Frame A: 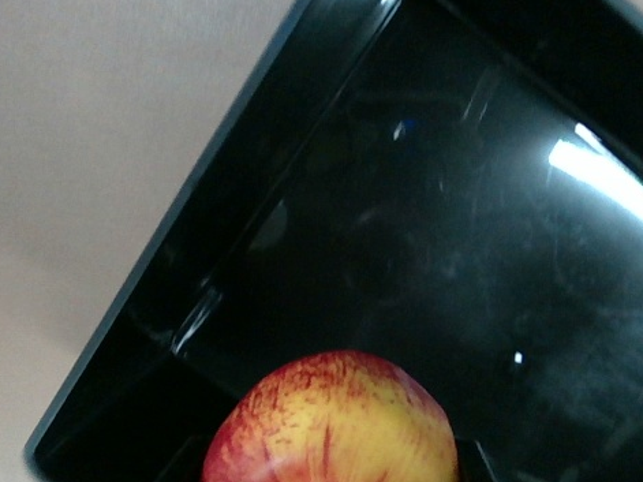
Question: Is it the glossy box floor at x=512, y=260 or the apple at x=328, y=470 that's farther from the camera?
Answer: the glossy box floor

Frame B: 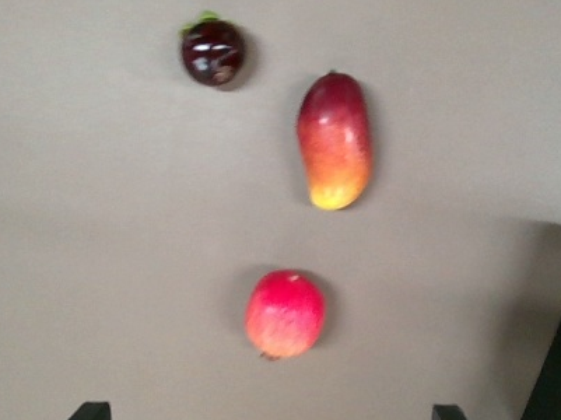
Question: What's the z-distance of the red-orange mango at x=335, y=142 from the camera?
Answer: 47.5 centimetres

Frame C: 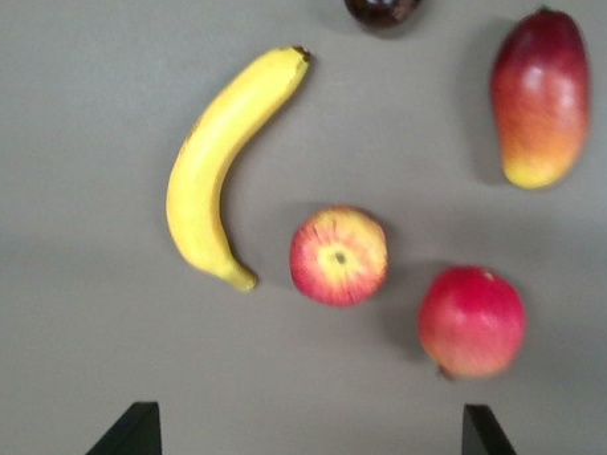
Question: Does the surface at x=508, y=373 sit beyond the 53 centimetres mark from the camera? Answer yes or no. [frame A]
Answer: no

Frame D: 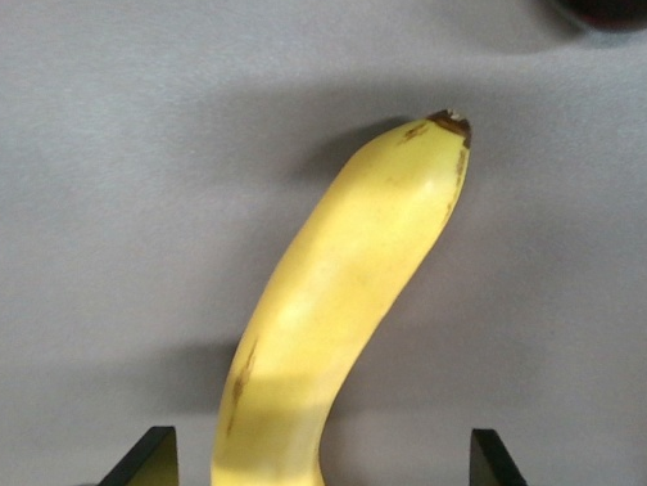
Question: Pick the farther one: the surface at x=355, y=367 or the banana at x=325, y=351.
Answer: the surface at x=355, y=367

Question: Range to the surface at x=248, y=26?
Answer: 16.5 centimetres

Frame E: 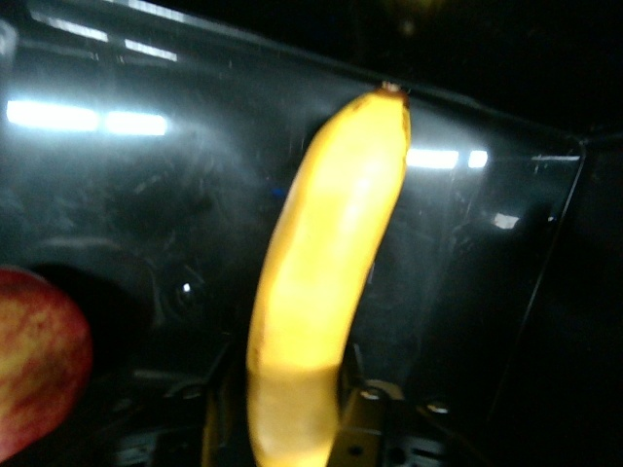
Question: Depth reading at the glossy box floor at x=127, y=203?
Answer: 15.4 centimetres

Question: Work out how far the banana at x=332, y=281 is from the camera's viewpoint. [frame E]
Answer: 12.5 centimetres

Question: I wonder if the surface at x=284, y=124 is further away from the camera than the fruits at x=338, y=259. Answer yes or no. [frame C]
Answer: yes

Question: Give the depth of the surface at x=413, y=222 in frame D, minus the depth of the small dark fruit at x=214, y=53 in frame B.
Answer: -34.7 centimetres

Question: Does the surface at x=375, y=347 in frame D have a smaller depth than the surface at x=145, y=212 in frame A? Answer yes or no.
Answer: yes

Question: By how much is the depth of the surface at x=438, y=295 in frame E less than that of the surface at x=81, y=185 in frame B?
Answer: 40.3 centimetres

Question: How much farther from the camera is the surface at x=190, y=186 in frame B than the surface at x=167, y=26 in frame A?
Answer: 30.1 centimetres

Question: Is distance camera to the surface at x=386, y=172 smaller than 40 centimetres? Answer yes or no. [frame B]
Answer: no

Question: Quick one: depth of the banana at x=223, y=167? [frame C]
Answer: 39.1 centimetres

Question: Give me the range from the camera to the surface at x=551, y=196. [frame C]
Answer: 39.2 centimetres

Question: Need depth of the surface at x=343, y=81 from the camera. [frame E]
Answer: 15.2 centimetres

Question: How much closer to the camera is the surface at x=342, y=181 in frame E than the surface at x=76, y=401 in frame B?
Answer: 48.0 centimetres

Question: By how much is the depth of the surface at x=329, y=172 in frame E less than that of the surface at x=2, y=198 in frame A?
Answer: 17.0 centimetres

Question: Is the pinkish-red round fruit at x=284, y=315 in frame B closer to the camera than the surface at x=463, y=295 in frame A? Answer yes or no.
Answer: no

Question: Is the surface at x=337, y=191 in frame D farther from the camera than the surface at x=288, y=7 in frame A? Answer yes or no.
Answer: no

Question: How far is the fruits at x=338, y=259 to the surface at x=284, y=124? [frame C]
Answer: 12.4 centimetres

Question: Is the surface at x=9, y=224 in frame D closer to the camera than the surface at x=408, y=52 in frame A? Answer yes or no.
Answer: yes

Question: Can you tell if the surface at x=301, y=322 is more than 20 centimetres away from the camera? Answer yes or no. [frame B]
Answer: yes

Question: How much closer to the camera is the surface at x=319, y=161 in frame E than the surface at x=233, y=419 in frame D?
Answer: 3.4 centimetres

